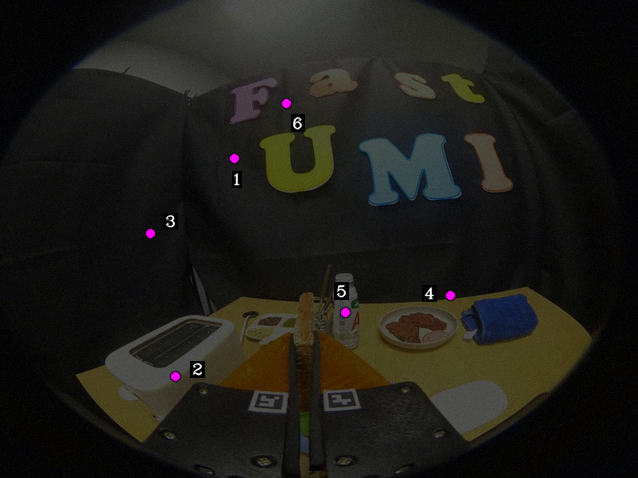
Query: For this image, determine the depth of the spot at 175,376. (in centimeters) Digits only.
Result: 14.7
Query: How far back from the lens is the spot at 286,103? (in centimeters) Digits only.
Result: 83.7
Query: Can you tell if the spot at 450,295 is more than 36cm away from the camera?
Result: yes
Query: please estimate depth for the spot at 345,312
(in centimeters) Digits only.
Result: 42.3
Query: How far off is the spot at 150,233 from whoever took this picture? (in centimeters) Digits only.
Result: 75.4
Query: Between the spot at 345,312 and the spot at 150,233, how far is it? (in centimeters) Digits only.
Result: 88.9
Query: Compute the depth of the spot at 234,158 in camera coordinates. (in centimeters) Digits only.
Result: 88.8
